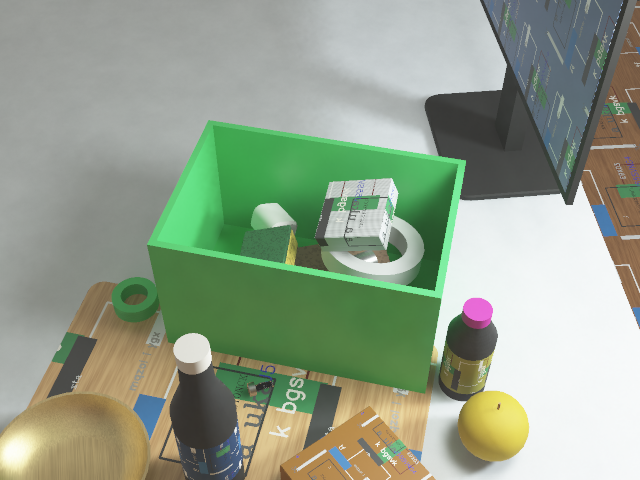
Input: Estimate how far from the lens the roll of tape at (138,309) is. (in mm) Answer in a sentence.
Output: The camera is separated from the roll of tape at (138,309) by 1008 mm.
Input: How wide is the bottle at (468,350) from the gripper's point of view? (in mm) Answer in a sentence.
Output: The breadth of the bottle at (468,350) is about 50 mm.
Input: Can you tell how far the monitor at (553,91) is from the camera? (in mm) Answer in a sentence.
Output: From the lens, the monitor at (553,91) is about 970 mm away.
